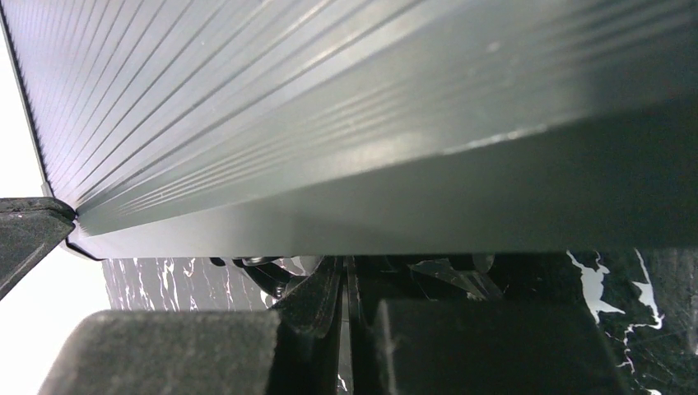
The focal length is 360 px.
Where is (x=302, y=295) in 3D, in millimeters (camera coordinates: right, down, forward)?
(-11, 23, 87)

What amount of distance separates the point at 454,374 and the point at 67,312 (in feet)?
2.68

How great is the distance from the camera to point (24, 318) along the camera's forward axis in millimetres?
594

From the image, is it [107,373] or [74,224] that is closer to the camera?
[107,373]

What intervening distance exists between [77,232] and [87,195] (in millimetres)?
41

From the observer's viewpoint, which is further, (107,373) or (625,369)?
(625,369)

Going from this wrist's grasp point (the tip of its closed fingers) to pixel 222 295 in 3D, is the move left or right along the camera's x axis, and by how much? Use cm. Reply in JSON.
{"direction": "left", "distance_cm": 10.7}

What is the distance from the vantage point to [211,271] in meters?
0.31

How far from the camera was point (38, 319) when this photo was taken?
60.6cm

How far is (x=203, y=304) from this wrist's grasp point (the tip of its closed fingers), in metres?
0.25

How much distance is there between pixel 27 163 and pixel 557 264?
801 mm

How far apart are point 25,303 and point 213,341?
792 mm

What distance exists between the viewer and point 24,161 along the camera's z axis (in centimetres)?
60.7

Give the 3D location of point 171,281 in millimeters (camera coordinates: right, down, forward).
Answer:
(-196, 88, 390)

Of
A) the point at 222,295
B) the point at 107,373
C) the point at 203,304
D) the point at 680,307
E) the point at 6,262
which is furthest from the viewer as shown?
the point at 203,304

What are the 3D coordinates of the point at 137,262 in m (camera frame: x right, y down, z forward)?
(-0.286, 0.083, 0.476)

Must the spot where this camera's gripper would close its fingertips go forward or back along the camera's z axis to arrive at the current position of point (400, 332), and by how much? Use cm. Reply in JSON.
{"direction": "back", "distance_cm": 11.7}

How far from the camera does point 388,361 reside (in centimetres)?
3.2

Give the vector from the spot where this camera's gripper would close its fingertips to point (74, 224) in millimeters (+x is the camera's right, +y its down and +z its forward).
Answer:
(-121, -9, 8)

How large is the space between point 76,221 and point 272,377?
0.18m

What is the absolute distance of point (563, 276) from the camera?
0.383ft

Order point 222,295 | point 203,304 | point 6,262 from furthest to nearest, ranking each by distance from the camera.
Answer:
1. point 203,304
2. point 222,295
3. point 6,262

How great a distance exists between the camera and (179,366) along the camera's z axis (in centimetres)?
3.0

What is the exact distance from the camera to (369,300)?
8.2cm

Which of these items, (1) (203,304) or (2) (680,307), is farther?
(1) (203,304)

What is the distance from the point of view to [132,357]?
0.100 feet

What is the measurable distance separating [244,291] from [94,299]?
0.57 meters
